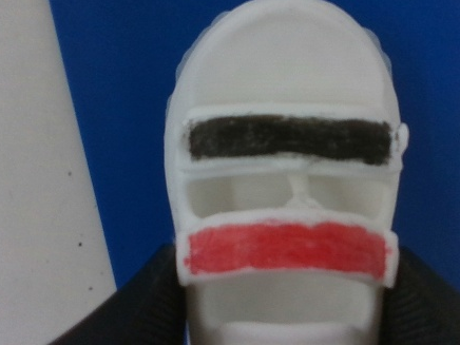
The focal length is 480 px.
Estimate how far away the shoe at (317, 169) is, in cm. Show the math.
Real size ≈ 5.7 cm
Endpoints: (165, 169), (401, 169)
Apparent size = 401 - 165 = 236 px
Depth = focal length · real size / apparent size = 480 · 5.7 / 236 = 11.6 cm
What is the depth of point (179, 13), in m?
0.13
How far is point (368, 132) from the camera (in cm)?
10.9
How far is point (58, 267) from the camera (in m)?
0.14
